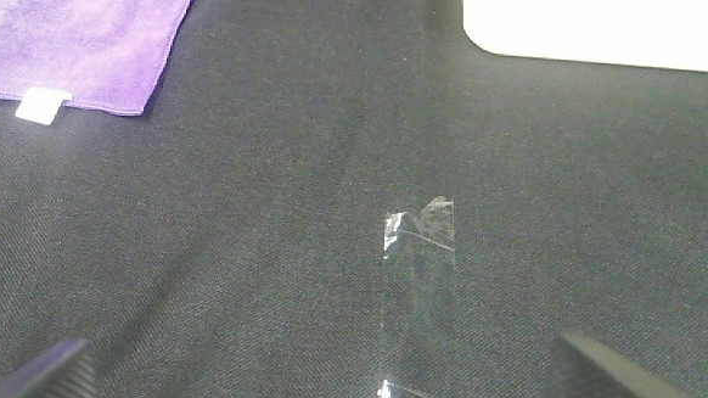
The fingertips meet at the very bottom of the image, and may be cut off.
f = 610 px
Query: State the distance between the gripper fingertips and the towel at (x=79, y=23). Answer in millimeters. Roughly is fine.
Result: About 448mm.
